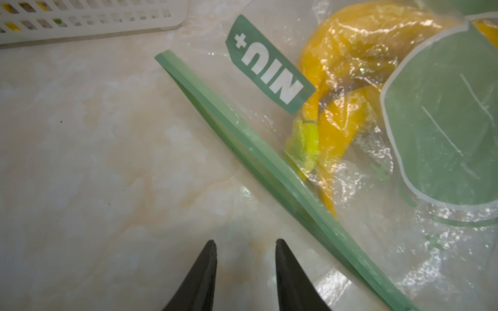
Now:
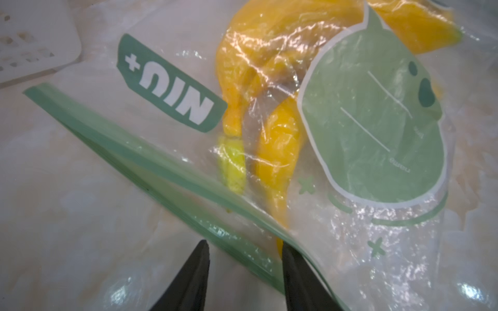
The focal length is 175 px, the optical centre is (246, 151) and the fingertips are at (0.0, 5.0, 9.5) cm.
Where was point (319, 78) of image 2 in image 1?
[408, 75]
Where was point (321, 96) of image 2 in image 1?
[406, 92]
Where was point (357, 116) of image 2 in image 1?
[436, 117]
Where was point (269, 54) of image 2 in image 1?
[363, 47]
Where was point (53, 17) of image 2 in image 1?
out of view
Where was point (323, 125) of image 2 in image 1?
[402, 120]
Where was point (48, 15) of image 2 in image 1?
out of view
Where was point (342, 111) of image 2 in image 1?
[423, 110]
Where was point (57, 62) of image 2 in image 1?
[167, 23]
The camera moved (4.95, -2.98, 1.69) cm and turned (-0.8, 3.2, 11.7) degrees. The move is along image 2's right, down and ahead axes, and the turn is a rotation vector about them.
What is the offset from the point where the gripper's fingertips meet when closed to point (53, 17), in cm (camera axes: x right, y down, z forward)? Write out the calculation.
Same point in image 1: out of view, so can't triangulate
Depth ≈ 12.7 cm
Right of the camera ≈ -14.1 cm
Down from the camera ≈ -9.1 cm
From the fingertips = (right, down, depth) - fingertips = (-14.1, -9.1, 12.7) - (0.0, 5.0, 9.5) = (-14.1, -14.1, 3.2) cm
Between the fingers? no
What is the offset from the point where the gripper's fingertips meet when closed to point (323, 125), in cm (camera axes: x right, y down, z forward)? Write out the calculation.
Same point in image 1: (402, 120)
Lens distortion: small
Corrected for the turn = (402, 120) rotated by (0.8, -3.2, -11.7) degrees = (377, 90)
Disparity in x = 377 - 323 = 54 px
Pixels from centre = 377 - 246 = 131 px
Depth = (focal length · move right - pixels from centre · move ahead) / disparity = (175 · 4.95 - 131 · 1.69) / 54 = (866.25 - 221.39) / 54 = 644.86 / 54 = 11.9 cm
Right of the camera = (x - centre x) · depth / focal length = (323 - 246) · 11.9 / 175 = 5.2 cm
Down from the camera = (y - centre y) · depth / focal length = (125 - 151) · 11.9 / 175 = -1.8 cm
From the fingertips = (right, down, depth) - fingertips = (5.2, -1.8, 11.9) - (0.0, 5.0, 9.5) = (5.2, -6.8, 2.4) cm
Between the fingers? no
